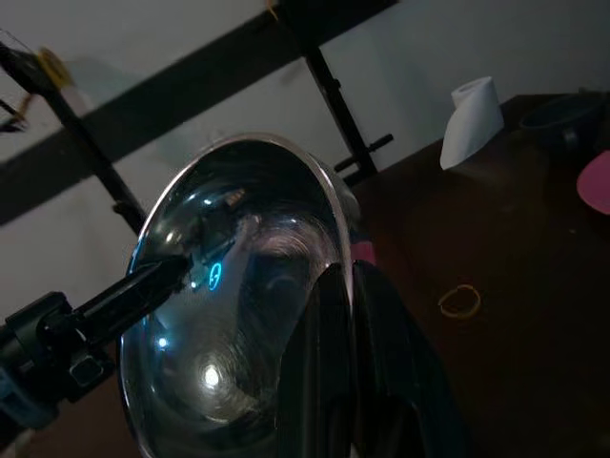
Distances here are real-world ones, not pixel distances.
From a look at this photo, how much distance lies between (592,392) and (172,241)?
270 millimetres

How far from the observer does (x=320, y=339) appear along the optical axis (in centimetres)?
7.5

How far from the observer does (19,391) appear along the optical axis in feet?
0.65

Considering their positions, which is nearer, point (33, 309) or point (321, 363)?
point (321, 363)

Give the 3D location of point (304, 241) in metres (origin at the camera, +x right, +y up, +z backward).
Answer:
(0.000, -0.008, -0.173)

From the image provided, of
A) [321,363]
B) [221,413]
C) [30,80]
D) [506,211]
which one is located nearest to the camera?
[321,363]

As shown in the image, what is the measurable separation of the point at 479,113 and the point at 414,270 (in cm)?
33.5

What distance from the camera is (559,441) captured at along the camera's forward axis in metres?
0.23

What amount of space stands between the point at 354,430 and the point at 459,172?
59.9 cm

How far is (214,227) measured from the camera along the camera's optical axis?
0.21 m

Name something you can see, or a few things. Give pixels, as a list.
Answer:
- rubber band (459,301)

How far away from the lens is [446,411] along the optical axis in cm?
6.5

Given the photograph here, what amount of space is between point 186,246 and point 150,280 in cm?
2.5

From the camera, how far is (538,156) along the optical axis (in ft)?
1.68

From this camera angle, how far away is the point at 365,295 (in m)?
0.09

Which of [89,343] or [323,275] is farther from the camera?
[89,343]

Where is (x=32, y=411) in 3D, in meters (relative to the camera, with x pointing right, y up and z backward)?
(-0.141, -0.098, -0.202)

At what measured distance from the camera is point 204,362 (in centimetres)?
19.6
